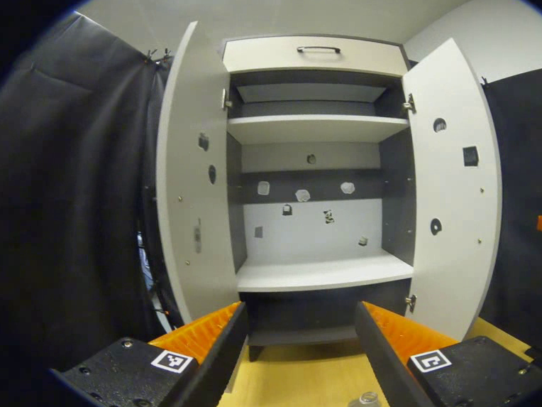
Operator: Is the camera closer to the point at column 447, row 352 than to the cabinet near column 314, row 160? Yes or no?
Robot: yes
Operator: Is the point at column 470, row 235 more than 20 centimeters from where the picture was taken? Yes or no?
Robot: yes
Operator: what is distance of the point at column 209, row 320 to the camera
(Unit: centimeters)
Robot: 12.0
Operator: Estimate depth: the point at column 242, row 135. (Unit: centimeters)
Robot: 62.9
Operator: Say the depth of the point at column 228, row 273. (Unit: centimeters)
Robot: 45.1
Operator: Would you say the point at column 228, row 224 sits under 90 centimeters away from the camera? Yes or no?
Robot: yes
